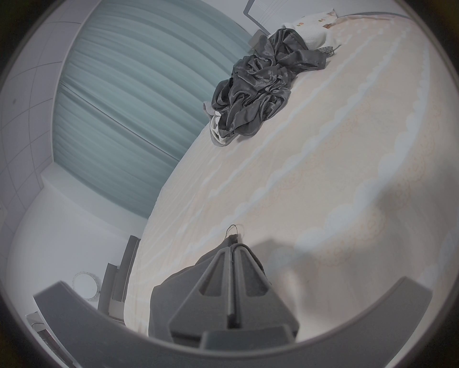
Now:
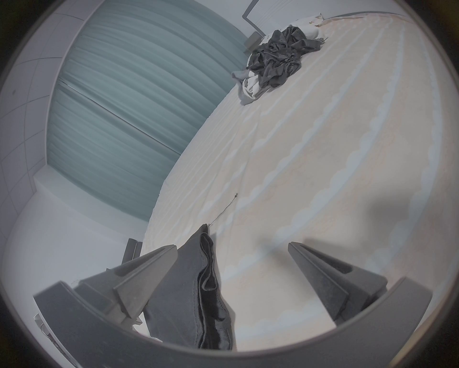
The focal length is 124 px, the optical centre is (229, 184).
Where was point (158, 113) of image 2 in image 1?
[156, 118]
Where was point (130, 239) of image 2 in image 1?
[131, 236]
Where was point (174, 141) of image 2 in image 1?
[172, 146]
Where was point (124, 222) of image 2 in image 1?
[126, 220]
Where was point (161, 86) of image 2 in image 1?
[158, 91]
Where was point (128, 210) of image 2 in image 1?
[130, 208]
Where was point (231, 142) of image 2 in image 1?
[189, 205]
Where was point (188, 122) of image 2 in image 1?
[187, 128]
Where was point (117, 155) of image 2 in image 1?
[119, 158]
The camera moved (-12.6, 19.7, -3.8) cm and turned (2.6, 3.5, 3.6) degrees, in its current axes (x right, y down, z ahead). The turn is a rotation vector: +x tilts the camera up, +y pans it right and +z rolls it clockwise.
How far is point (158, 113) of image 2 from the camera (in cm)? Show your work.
Match in image 1: (156, 118)
Lens distortion: too large to triangulate
Depth ≈ 123.6 cm
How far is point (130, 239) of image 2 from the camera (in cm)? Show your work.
Match in image 1: (131, 236)
Lens distortion: too large to triangulate
Depth ≈ 173.9 cm
